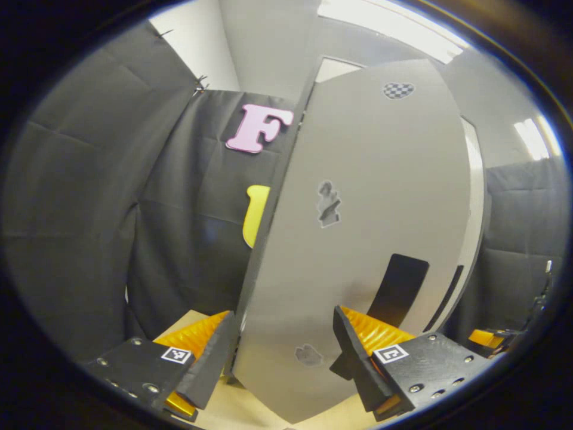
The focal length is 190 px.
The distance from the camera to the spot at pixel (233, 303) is 831 millimeters.
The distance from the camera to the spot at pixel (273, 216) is 312 millimeters.
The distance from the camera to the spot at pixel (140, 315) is 749 millimeters.
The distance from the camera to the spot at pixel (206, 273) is 822 millimeters.
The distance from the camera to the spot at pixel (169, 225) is 800 millimeters.
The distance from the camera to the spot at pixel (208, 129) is 867 millimeters.
